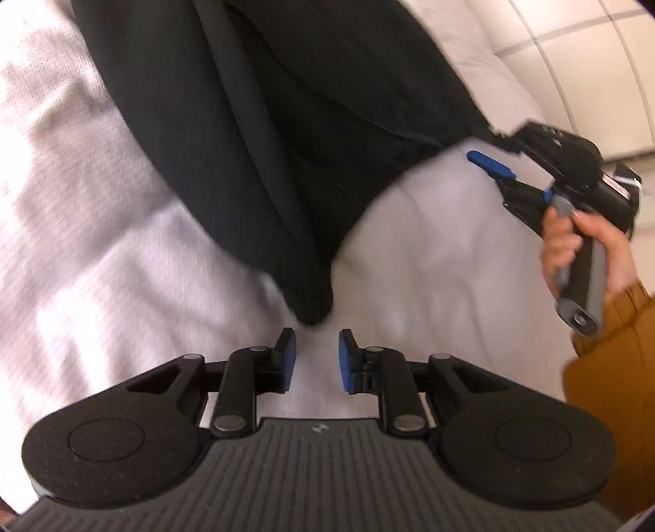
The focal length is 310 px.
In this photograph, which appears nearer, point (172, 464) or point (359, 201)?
point (172, 464)

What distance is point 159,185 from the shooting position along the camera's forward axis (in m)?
0.165

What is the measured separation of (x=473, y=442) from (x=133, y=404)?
0.080 meters

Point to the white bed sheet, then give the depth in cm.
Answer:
(102,254), 14.4 cm

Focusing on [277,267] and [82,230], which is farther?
[277,267]

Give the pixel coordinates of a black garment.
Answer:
(287, 135)

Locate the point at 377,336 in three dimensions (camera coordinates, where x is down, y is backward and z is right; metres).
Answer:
(0.067, -0.271, 0.048)

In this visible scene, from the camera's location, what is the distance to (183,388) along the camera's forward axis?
0.074 meters

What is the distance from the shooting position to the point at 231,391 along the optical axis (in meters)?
0.075

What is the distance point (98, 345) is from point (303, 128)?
22.8 centimetres

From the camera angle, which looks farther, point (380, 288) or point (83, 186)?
point (380, 288)

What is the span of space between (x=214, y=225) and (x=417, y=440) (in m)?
0.166

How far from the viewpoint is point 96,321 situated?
138mm

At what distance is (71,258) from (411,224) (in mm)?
285

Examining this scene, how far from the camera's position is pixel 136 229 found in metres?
0.158

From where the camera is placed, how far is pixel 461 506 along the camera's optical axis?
1.41 inches

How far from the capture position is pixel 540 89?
1.201m

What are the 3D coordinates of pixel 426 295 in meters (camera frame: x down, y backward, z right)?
(0.032, -0.296, 0.103)

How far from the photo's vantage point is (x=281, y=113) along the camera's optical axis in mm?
237
